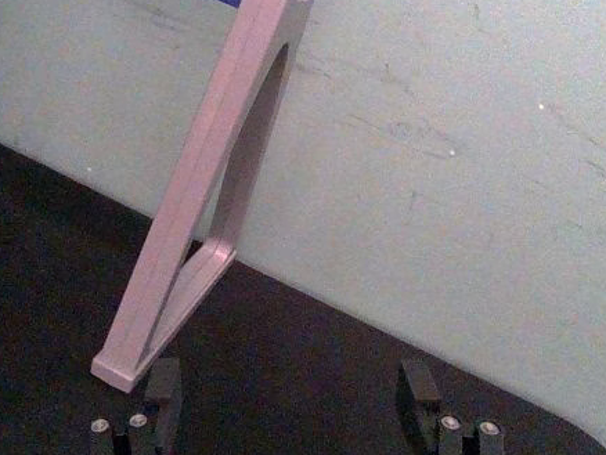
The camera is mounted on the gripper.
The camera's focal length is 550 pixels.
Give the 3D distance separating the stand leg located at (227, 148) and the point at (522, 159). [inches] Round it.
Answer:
About 9 in apart.
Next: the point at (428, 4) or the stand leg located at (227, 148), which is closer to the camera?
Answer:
The stand leg located at (227, 148) is nearer.
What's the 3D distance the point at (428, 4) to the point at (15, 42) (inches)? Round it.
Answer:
I'd say 13 in.
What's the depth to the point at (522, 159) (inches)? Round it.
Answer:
Somewhere near 15 in.
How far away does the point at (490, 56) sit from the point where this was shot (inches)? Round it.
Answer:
14 in.
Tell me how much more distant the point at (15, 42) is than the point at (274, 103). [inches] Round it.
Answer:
4 in, approximately.
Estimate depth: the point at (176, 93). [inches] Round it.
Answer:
Its depth is about 16 in.
